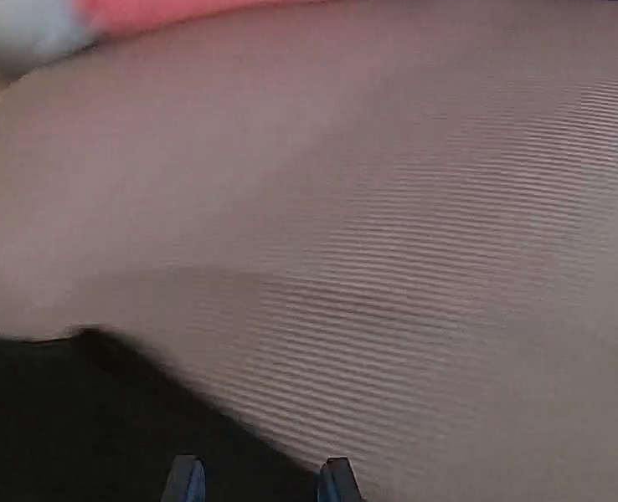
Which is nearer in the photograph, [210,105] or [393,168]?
[393,168]

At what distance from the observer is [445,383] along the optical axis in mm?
185

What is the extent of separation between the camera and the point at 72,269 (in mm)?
309

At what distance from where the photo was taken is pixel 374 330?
20.9cm

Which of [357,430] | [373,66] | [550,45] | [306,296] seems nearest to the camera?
[357,430]

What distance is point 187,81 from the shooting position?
1.293 feet

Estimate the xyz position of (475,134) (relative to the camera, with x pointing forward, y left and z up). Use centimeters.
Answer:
(25.3, -8.6, 6.2)

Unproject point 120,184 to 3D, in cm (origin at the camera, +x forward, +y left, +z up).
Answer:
(34.4, 13.1, 5.0)

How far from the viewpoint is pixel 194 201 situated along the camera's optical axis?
0.300 meters

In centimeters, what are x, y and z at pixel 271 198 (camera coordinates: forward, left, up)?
(27.6, 2.0, 2.8)

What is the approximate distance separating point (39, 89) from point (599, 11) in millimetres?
594

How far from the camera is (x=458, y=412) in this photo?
177mm

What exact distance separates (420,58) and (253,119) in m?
0.115

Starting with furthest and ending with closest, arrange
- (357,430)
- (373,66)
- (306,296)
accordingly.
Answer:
(373,66) → (306,296) → (357,430)

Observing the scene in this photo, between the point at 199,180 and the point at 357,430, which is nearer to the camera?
the point at 357,430

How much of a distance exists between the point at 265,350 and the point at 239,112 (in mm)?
182

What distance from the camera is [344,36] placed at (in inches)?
13.78

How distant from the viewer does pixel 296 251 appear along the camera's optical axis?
24.9 centimetres

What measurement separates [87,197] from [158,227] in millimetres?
95

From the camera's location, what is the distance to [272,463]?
0.603ft

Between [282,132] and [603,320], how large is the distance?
20.9 centimetres

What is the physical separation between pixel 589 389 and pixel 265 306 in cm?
14.5

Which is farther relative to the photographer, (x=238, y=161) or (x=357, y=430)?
(x=238, y=161)
